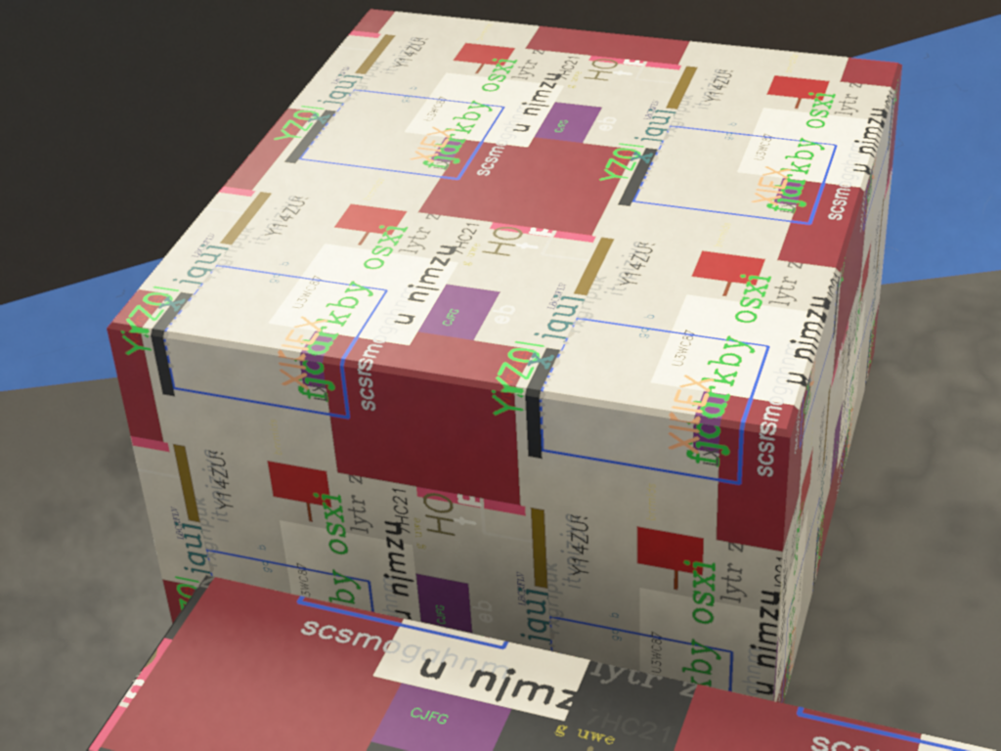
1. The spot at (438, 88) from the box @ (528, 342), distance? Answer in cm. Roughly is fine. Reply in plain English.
A string stretched from the spot at (438, 88) to the box @ (528, 342) would measure 8 centimeters.
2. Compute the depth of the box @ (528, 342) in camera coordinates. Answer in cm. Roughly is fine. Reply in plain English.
The photo places the box @ (528, 342) at a depth of 28 centimeters.
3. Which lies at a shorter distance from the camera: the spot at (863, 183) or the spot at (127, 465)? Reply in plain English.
Of the spot at (863, 183) and the spot at (127, 465), the camera is closer to the spot at (863, 183).
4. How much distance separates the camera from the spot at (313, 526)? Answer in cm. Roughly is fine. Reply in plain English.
In this image, the depth of the spot at (313, 526) is roughly 30 centimeters.
